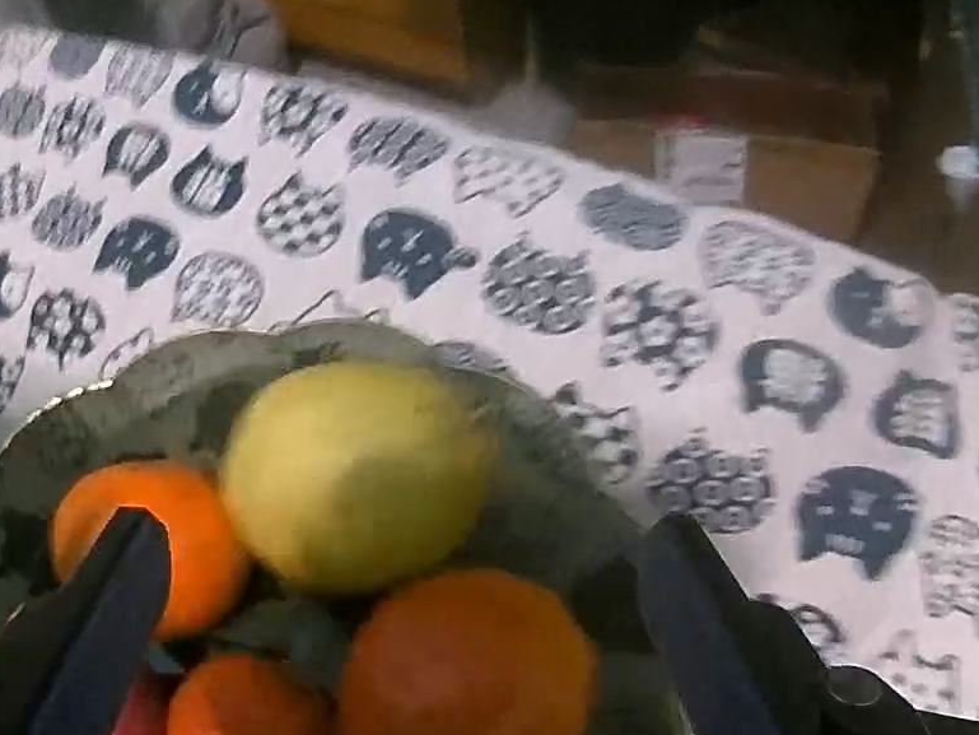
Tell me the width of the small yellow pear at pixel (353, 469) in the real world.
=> Around 76 millimeters across.
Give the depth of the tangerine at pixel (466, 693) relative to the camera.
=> Roughly 170 millimeters.
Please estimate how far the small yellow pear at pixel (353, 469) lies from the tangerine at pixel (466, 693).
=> approx 65 millimeters
